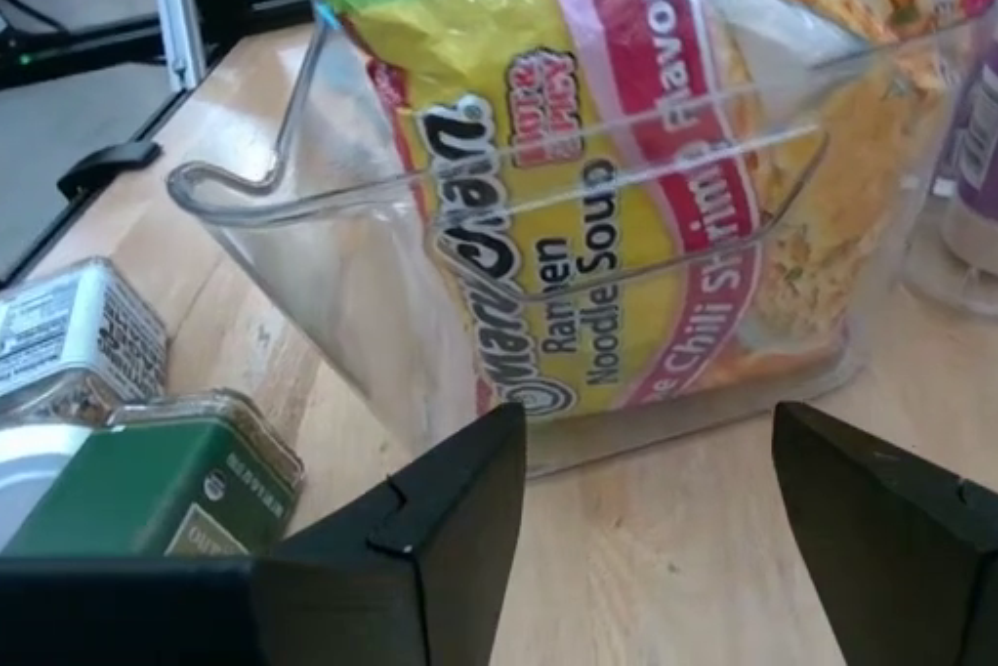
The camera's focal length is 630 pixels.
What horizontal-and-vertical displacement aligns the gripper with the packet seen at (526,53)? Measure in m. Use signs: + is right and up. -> [-0.020, +0.060]
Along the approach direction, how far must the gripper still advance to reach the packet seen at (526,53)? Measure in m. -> 0.008
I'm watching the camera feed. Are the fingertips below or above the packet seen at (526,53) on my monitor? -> below
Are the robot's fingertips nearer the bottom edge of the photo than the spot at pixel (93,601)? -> no
